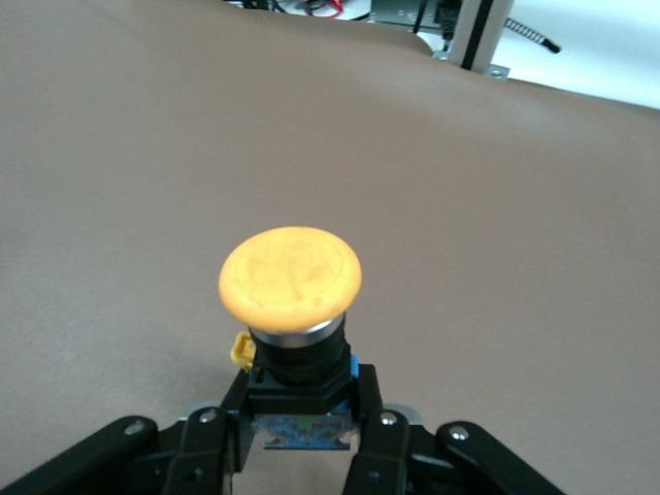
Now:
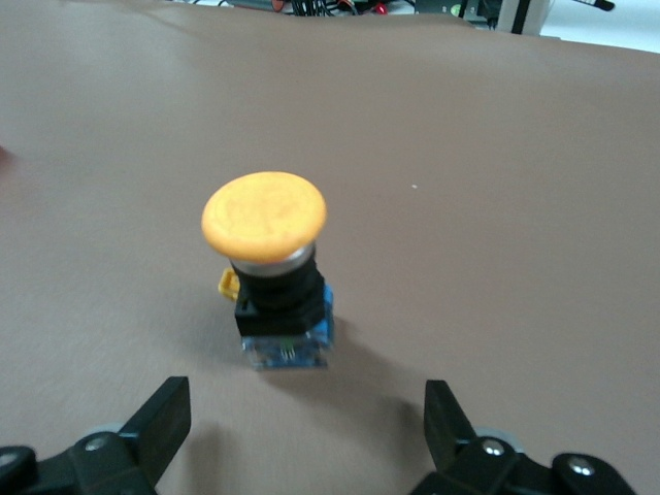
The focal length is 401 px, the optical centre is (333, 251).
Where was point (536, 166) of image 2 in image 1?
[461, 256]
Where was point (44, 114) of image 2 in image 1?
out of view
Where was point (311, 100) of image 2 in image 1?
[251, 147]
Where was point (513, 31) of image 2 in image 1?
[462, 72]
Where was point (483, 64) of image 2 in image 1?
[430, 105]
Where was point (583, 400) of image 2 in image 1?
out of view
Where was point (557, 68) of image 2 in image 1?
[501, 118]
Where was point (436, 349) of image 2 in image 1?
hidden
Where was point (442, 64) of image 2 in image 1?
[390, 102]
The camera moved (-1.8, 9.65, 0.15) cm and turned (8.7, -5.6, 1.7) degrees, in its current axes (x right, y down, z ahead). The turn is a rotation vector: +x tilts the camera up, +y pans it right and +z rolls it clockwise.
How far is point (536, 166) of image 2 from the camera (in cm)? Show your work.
Same point in image 1: (461, 256)
Lens distortion: small
With the camera's turn undone = (461, 256) rotated by (-8.7, 5.6, -1.7) degrees = (509, 314)
Disparity in y = 314 - 166 = 148 px
Pixels from centre = 314 - 251 = 63 px
Depth = (focal length * move down - pixels from centre * move ahead) / disparity = (401 * 9.65 - 63 * 0.15) / 148 = (3869.65 - 9.45) / 148 = 3860.2 / 148 = 26.1 cm
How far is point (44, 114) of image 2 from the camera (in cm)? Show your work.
Same point in image 1: out of view, so can't triangulate
Estimated depth ~ 34.6 cm
